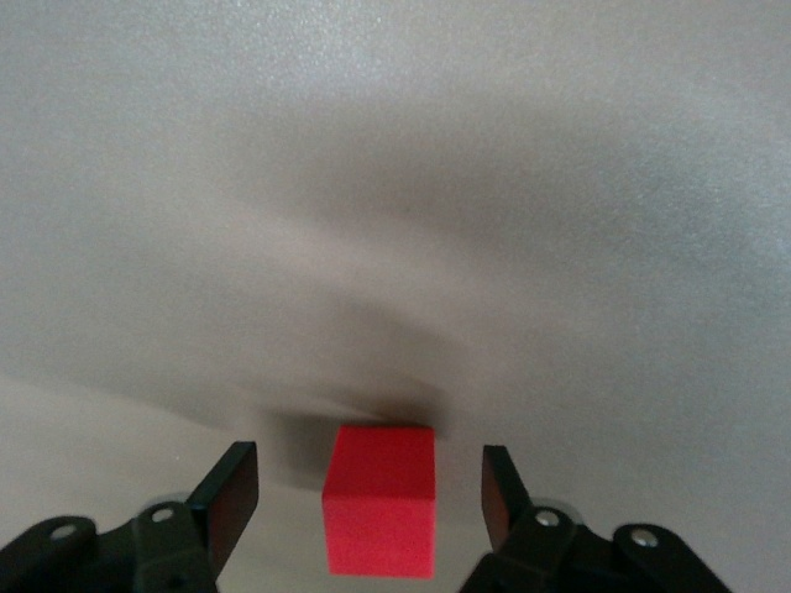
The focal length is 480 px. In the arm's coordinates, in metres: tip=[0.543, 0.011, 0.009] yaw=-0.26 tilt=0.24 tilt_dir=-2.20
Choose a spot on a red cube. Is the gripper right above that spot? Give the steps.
Red cube: at (382, 498)
Where the gripper would land: (368, 482)
Error right in the picture: about 0.008 m
Error up in the picture: about 0.017 m, after correcting for the viewing angle (in raw pixels, the point is below the landing spot)
Picture right, in the arm's axes = (cos(yaw), sin(yaw)) = (cos(-0.26), sin(-0.26)) = (0.966, -0.257)
Picture up, in the arm's axes = (-sin(yaw), cos(yaw)) = (0.257, 0.966)
Move = error right * picture right + error up * picture up = 0.008 * (0.966, -0.257) + 0.017 * (0.257, 0.966) = (0.012, 0.014) m
New position = tip + move = (0.543, 0.011) + (0.012, 0.014) = (0.555, 0.025) m
Distance to move = sqrt(0.012^2 + 0.014^2) = 0.018 m
Lined up (within 0.02 m)? 0.018 < 0.02, so yes
